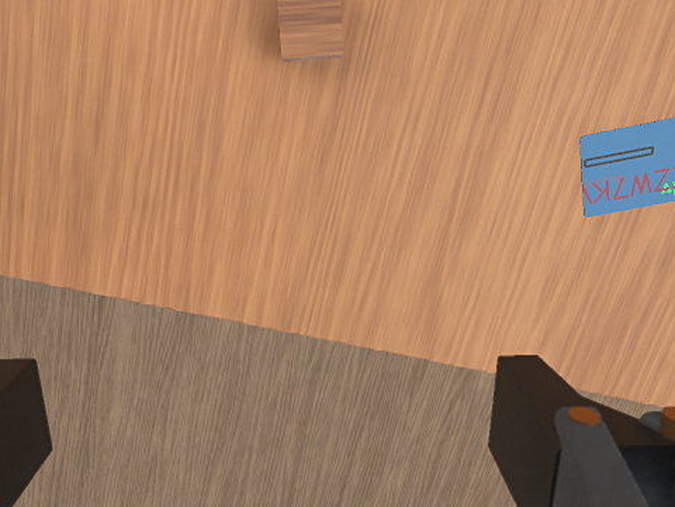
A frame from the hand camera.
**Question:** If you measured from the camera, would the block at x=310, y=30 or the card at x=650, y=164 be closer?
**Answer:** The block

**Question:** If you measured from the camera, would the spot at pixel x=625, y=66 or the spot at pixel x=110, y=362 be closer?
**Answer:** The spot at pixel x=625, y=66

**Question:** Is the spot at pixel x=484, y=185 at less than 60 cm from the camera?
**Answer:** Yes

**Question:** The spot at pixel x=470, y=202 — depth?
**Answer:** 36.1 cm

